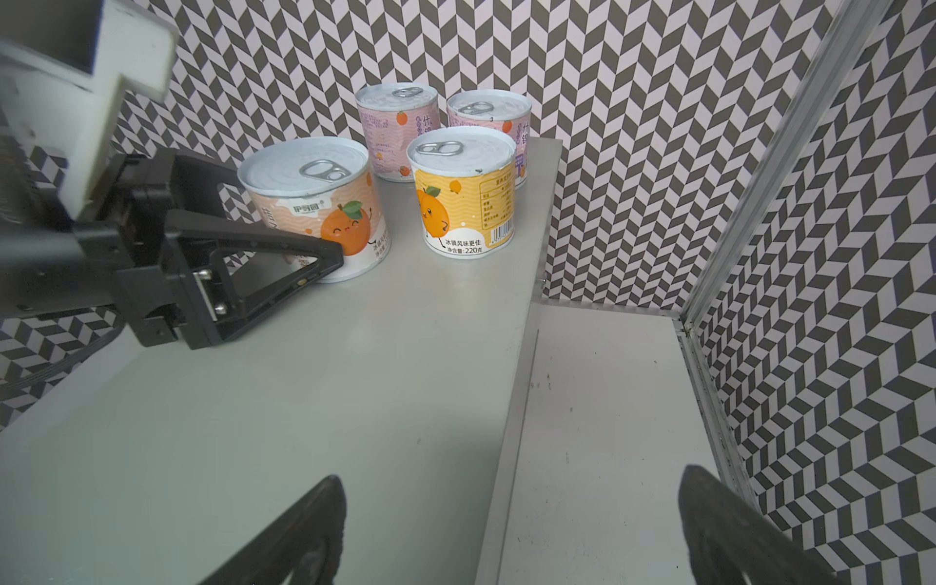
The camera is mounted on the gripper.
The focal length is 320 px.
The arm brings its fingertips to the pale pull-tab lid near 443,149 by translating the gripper 1.4 in to the left, 3.1 in up and 7.3 in forward.
